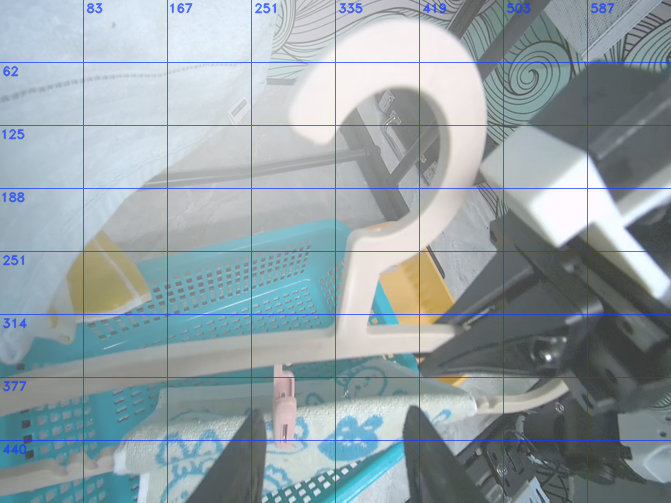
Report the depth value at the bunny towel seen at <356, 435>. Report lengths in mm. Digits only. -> 201
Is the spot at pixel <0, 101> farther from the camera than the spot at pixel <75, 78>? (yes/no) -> No
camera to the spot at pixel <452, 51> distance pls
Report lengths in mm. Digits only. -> 80
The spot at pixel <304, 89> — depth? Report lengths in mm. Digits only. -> 74
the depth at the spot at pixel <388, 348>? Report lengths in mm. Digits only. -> 144
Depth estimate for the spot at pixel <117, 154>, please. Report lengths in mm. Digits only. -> 169
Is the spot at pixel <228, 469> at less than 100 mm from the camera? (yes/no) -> Yes
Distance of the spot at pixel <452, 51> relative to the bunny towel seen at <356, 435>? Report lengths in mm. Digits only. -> 215
